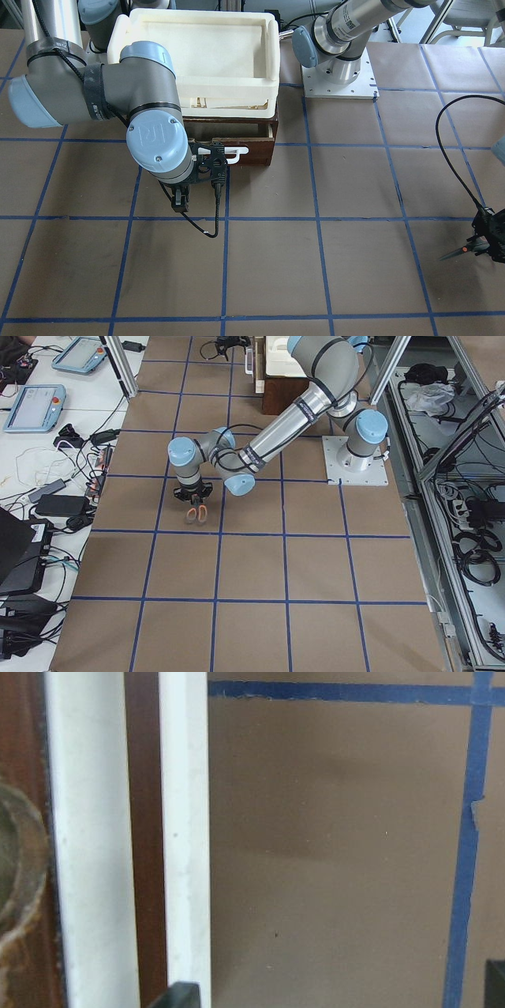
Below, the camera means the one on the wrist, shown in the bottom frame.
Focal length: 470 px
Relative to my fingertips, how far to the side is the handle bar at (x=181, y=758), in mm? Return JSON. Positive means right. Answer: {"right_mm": -49}
